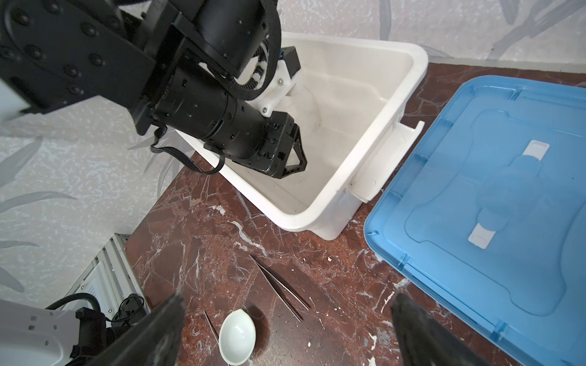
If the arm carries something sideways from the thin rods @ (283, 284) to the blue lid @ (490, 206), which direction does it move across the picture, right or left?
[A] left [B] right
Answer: B
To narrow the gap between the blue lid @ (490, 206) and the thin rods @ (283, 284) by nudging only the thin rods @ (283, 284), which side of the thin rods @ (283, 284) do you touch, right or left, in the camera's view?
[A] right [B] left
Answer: B
